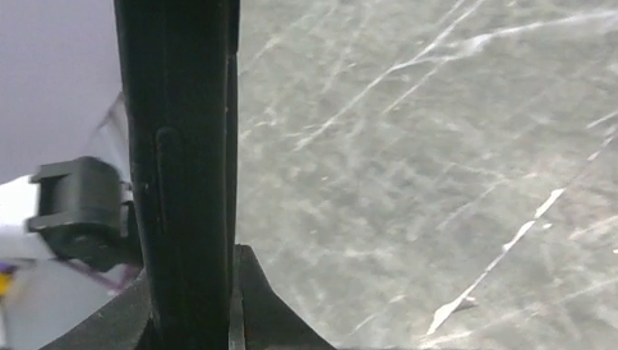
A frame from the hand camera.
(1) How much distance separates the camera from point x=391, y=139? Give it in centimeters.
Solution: Its depth is about 42.2 cm.
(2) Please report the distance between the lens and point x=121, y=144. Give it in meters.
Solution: 0.701 m, roughly.
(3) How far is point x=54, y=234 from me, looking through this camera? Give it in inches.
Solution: About 17.1 in from the camera.
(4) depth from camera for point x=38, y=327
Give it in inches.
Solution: Close to 28.2 in.
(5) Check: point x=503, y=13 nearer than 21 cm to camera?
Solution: no
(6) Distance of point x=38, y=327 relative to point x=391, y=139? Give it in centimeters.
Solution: They're about 57.4 cm apart.
